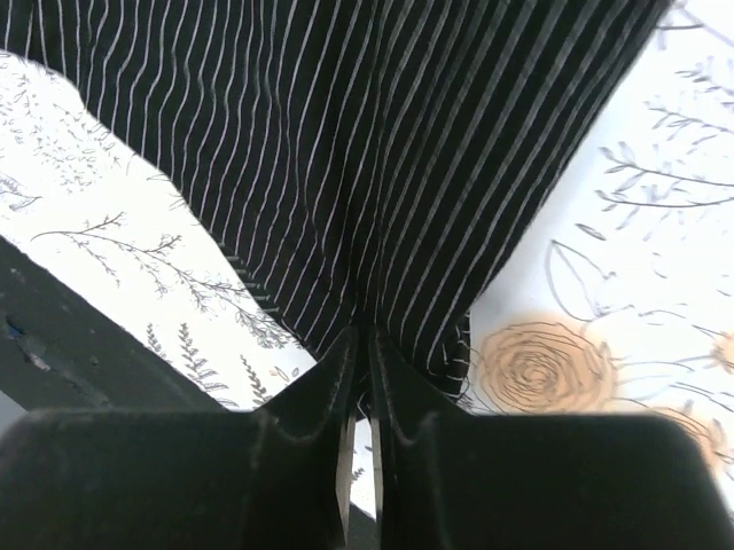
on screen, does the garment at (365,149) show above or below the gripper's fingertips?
The garment at (365,149) appears above the gripper's fingertips in the picture.
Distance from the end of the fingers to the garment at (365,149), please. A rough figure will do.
About 0.06 m straight-line.
